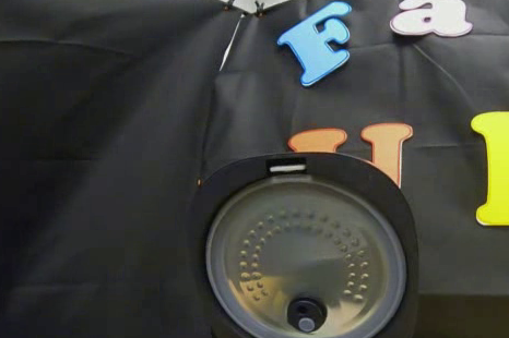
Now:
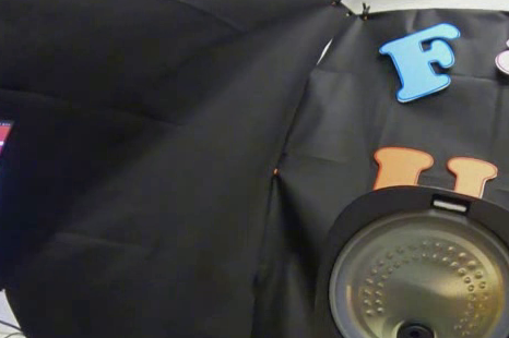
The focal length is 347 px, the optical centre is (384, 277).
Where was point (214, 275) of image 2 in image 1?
[165, 294]
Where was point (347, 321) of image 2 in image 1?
[238, 309]
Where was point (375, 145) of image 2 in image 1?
[288, 133]
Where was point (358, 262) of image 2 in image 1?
[225, 247]
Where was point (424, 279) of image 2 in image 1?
[294, 250]
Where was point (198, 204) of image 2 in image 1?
[132, 230]
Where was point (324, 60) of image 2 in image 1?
[227, 64]
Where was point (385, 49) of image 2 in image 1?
[282, 40]
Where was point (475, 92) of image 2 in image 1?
[376, 59]
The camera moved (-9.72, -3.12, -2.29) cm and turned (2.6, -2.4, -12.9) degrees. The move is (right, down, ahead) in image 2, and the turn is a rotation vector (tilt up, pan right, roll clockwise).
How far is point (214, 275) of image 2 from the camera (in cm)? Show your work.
Match in image 1: (165, 294)
Lens distortion: too large to triangulate
Estimated depth ~ 79.9 cm
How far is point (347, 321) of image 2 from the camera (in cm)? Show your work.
Match in image 1: (238, 309)
Lens distortion: too large to triangulate
Estimated depth ~ 34.1 cm
